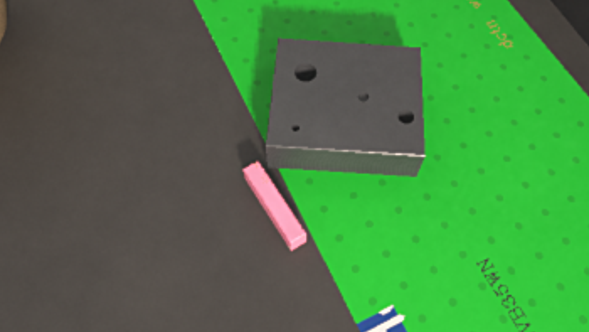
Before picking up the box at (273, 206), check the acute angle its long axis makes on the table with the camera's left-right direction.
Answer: 58°
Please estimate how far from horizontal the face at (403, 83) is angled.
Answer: 0°
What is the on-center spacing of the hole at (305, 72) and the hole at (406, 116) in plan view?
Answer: 6.5 cm
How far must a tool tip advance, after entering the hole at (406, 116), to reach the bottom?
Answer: 1.4 cm
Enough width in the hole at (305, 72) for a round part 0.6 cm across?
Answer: yep
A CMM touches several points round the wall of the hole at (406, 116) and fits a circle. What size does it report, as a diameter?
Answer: 0.9 cm
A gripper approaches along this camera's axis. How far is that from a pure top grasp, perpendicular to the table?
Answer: 26°
